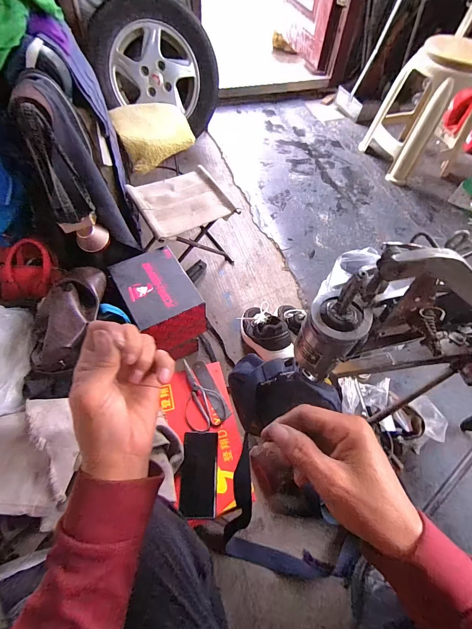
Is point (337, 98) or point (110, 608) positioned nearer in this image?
point (110, 608)

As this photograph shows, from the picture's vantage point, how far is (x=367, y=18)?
1.399 metres

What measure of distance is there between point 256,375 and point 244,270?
0.638 m

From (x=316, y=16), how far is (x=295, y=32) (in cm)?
21.0

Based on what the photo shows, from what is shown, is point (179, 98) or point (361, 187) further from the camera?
point (361, 187)

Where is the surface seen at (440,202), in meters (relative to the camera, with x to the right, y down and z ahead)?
(0.863, -0.474, 1.280)

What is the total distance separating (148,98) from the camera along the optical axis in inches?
44.98

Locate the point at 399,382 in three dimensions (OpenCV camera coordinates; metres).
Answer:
(0.462, 0.190, 0.855)

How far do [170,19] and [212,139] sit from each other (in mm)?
425

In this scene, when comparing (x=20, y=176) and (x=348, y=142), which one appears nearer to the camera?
(x=20, y=176)

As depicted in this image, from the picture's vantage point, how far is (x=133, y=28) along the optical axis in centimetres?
103.6

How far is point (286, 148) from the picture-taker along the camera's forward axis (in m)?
1.406

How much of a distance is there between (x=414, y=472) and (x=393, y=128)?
1474 millimetres

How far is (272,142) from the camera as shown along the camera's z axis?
1.421 m

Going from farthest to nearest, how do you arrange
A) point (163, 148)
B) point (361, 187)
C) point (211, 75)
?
point (361, 187) > point (211, 75) > point (163, 148)

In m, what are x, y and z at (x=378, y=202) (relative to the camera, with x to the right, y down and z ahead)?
(0.595, -0.470, 1.268)

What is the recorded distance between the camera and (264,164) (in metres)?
1.343

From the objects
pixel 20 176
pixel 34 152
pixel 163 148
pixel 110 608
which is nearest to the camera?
pixel 110 608

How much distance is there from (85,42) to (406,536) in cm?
154.2

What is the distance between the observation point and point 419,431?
27.48 inches

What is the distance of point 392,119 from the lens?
4.696ft

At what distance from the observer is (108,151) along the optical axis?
2.419 feet

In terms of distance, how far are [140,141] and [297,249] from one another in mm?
622
